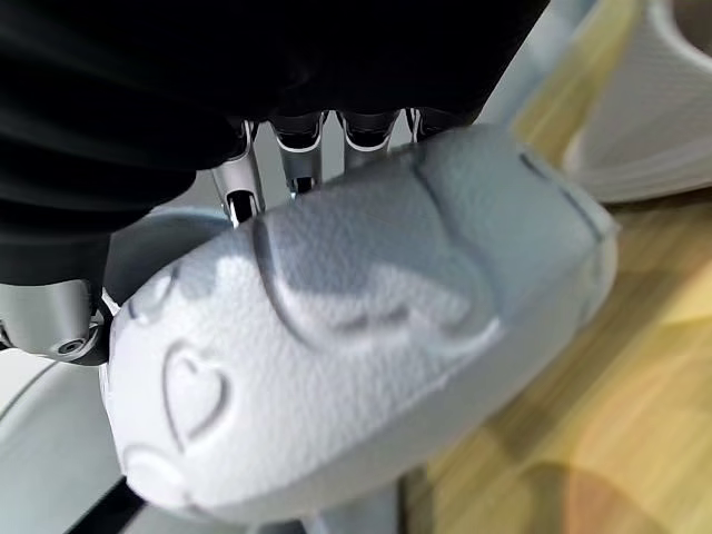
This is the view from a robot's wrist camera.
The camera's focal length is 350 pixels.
Which is farther out, the spot at pixel <106, 340> or the spot at pixel <638, 55>? Tell me briefly.
Answer:
The spot at pixel <638, 55>.
Which object has the greater depth, the spot at pixel <369, 215> or the spot at pixel <680, 371>? Answer in a sentence.
Answer:
The spot at pixel <680, 371> sits farther back.
How far does the spot at pixel <436, 141> lie from the point of view of this shot? Tell me briefly.
Answer:
85 mm, roughly.
depth from camera for the spot at pixel <455, 265>
Tell me briefly.
Answer:
75 mm from the camera.
What distance separates the spot at pixel <345, 424> from the camera? Tell me briefly.
Answer:
72 mm or so.
Give an estimate of the distance between the spot at pixel <680, 371> and the spot at pixel <369, 215>. Answer in a sentence.
Answer:
The distance is about 134 mm.
